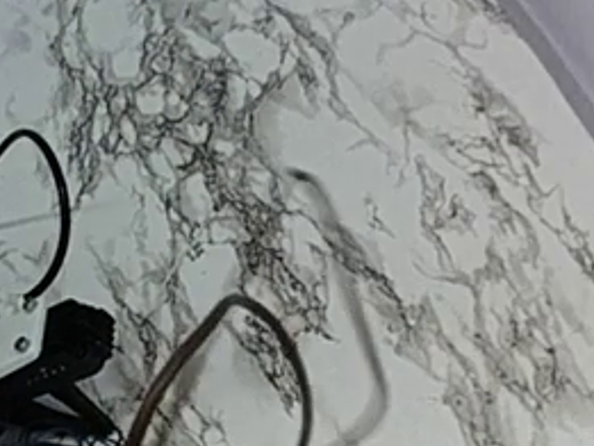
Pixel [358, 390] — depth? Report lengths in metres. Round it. 0.49m
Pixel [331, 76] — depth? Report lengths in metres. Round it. 0.62m
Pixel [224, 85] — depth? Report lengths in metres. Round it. 0.60m
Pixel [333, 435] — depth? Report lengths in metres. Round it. 0.48m
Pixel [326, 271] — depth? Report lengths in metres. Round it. 0.53m
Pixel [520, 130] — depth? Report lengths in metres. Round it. 0.62m
